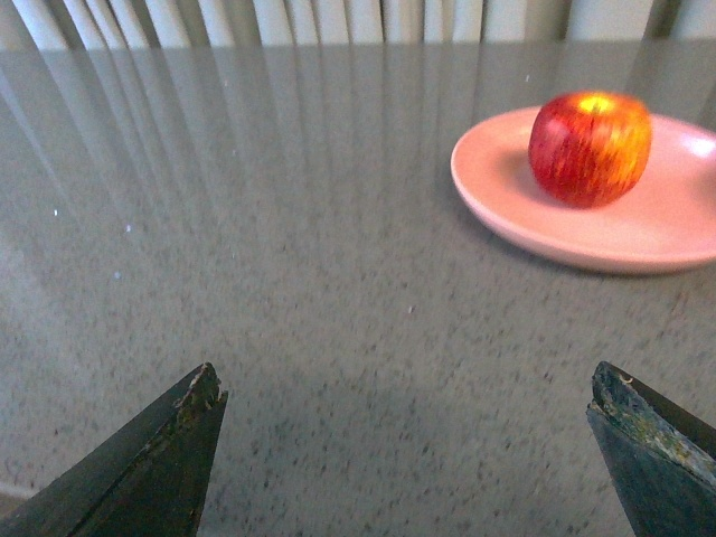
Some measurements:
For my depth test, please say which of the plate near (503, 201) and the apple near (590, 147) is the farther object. The plate
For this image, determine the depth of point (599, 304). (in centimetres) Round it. 24 centimetres
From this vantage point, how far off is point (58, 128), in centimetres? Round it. 51 centimetres
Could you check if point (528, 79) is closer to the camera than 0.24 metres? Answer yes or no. No
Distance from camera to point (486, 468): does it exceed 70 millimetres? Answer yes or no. Yes
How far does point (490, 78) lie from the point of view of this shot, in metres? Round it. 0.52 metres
